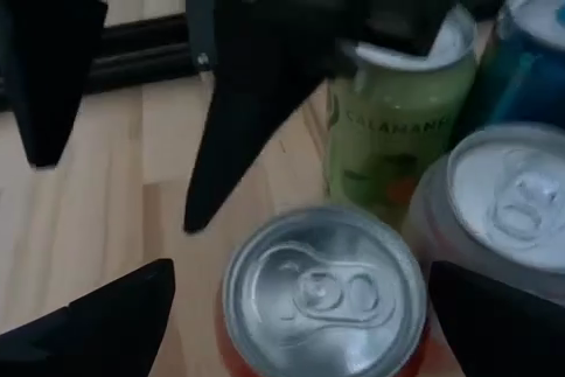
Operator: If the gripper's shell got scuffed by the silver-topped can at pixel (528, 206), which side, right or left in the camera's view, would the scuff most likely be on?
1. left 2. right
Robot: 2.
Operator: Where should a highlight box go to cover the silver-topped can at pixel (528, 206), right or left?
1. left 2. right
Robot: 2.
